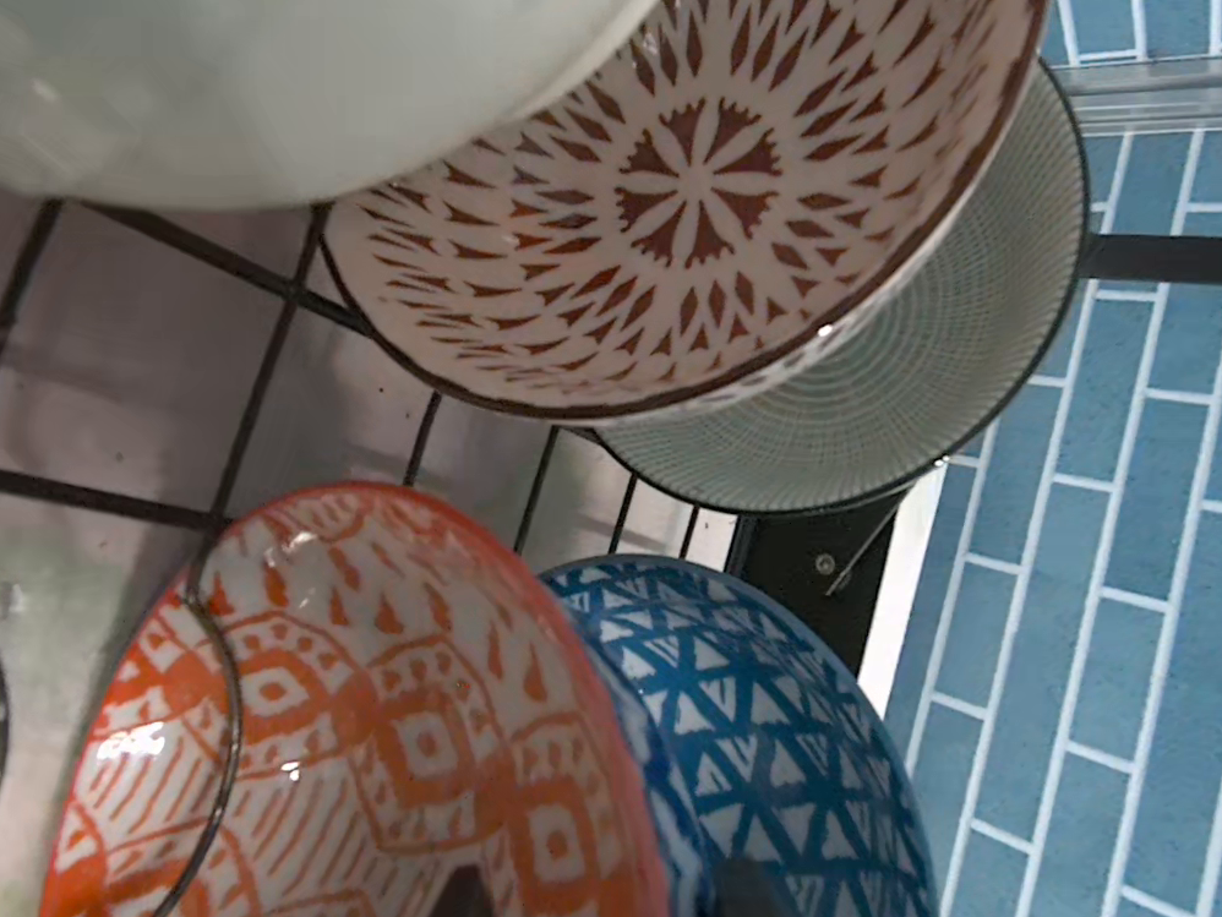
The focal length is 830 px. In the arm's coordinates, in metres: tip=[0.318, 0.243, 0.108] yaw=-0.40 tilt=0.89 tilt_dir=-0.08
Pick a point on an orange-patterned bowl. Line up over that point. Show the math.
Orange-patterned bowl: pixel (311, 781)
Spot straight below the gripper: (311, 704)
Error right in the picture ≈ 0.000 m
Error up in the picture ≈ -0.013 m
Picture right, in the arm's axes = (cos(yaw), sin(yaw)) = (cos(-0.40), sin(-0.40)) = (0.921, -0.389)
Picture up, in the arm's axes = (-sin(yaw), cos(yaw)) = (0.389, 0.921)
Move = error right × picture right + error up × picture up = 0.000 × (0.921, -0.389) + (-0.013) × (0.389, 0.921) = (-0.005, -0.012) m
New position = tip + move = (0.318, 0.243) + (-0.005, -0.012) = (0.313, 0.231) m
Length of the move = √((-0.005)² + (-0.012)²) = 0.013 m
Already lined up (within 0.02 m)? 0.013 < 0.02, so yes
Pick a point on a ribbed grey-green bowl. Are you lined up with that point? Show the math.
Ribbed grey-green bowl: pixel (899, 377)
Spot straight below the gripper: (311, 704)
Error right in the picture ≈ 0.110 m
Error up in the picture ≈ 0.042 m
Picture right, in the arm's axes = (cos(yaw), sin(yaw)) = (cos(-0.40), sin(-0.40)) = (0.921, -0.389)
Picture up, in the arm's axes = (-sin(yaw), cos(yaw)) = (0.389, 0.921)
Move = error right × picture right + error up × picture up = 0.110 × (0.921, -0.389) + 0.042 × (0.389, 0.921) = (0.118, -0.004) m
New position = tip + move = (0.318, 0.243) + (0.118, -0.004) = (0.436, 0.239) m
Length of the move = √(0.118² + (-0.004)²) = 0.118 m
Lined up (within 0.02 m)? 0.118 ≥ 0.02, so no
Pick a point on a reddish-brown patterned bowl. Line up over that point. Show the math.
Reddish-brown patterned bowl: pixel (709, 175)
Spot straight below the gripper: (311, 704)
Error right in the picture ≈ 0.080 m
Error up in the picture ≈ 0.080 m
Picture right, in the arm's axes = (cos(yaw), sin(yaw)) = (cos(-0.40), sin(-0.40)) = (0.921, -0.389)
Picture up, in the arm's axes = (-sin(yaw), cos(yaw)) = (0.389, 0.921)
Move = error right × picture right + error up × picture up = 0.080 × (0.921, -0.389) + 0.080 × (0.389, 0.921) = (0.105, 0.043) m
New position = tip + move = (0.318, 0.243) + (0.105, 0.043) = (0.423, 0.286) m
Length of the move = √(0.105² + 0.043²) = 0.113 m
Already lined up (within 0.02 m)? 0.113 ≥ 0.02, so no
